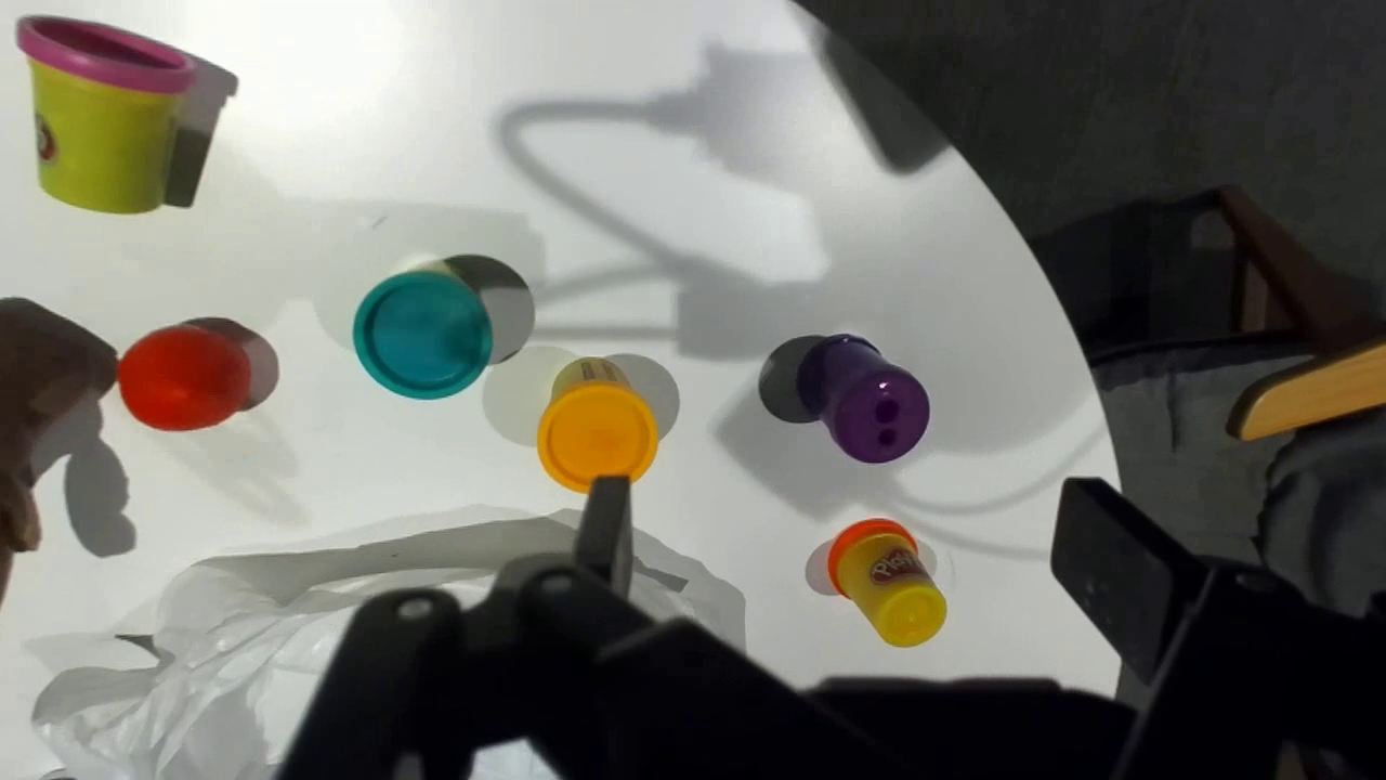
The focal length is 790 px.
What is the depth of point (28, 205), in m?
0.31
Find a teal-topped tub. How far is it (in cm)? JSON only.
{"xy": [422, 333], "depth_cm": 30.7}
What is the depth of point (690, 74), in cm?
33.7
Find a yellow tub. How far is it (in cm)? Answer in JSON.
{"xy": [892, 590], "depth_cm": 39.8}
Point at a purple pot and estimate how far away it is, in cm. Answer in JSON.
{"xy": [876, 412], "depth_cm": 35.5}
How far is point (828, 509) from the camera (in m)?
0.44
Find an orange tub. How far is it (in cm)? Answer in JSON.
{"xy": [599, 428], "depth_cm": 33.5}
